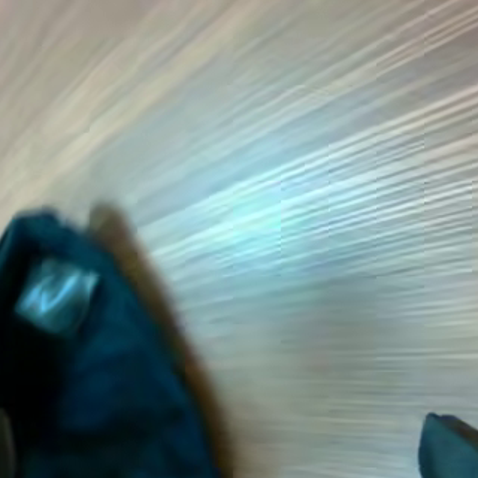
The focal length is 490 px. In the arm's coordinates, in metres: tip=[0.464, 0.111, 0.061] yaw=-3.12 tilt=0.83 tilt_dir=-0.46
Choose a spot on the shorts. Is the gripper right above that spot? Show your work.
Shorts: at (91, 408)
Spot straight below the gripper: (395, 358)
Offset right in the picture ~ -0.123 m
Offset up in the picture ~ -0.041 m
Picture right, in the arm's axes = (cos(yaw), sin(yaw)) = (cos(-3.12), sin(-3.12)) = (-1.000, -0.022)
Picture up, in the arm's axes = (-sin(yaw), cos(yaw)) = (0.022, -1.000)
Move = offset right * picture right + offset up * picture up = -0.123 * (-1.000, -0.022) + (-0.041) * (0.022, -1.000) = (0.122, 0.044) m
Goal = tip + move = (0.464, 0.111) + (0.122, 0.044) = (0.586, 0.155) m
Distance to move = sqrt(0.122**2 + 0.044**2) = 0.130 m
Lined up (within 0.02 m)? 0.130 >= 0.02, so no
